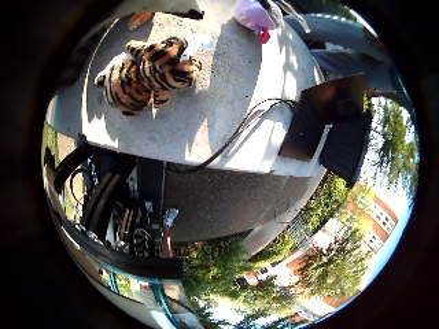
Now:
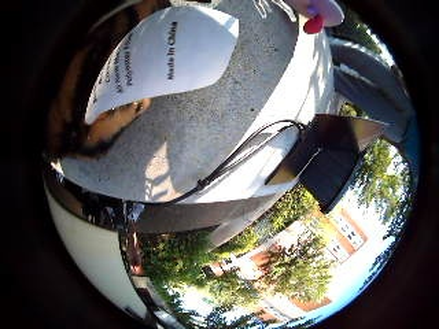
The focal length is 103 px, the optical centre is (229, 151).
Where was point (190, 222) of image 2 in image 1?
[222, 228]
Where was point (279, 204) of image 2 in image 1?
[311, 203]
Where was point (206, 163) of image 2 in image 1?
[227, 130]
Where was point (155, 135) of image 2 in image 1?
[201, 113]
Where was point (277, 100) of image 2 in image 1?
[260, 88]
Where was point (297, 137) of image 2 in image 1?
[291, 112]
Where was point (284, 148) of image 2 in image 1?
[283, 122]
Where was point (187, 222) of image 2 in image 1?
[219, 228]
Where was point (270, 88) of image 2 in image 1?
[253, 82]
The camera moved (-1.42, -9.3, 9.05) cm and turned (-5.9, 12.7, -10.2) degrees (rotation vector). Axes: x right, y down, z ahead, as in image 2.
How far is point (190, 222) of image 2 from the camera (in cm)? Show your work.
Match in image 1: (222, 228)
Lens distortion: too large to triangulate
Depth by eye ≈ 122.7 cm
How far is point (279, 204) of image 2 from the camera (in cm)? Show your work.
Match in image 1: (311, 203)
Lens distortion: too large to triangulate
Depth by eye ≈ 377.6 cm
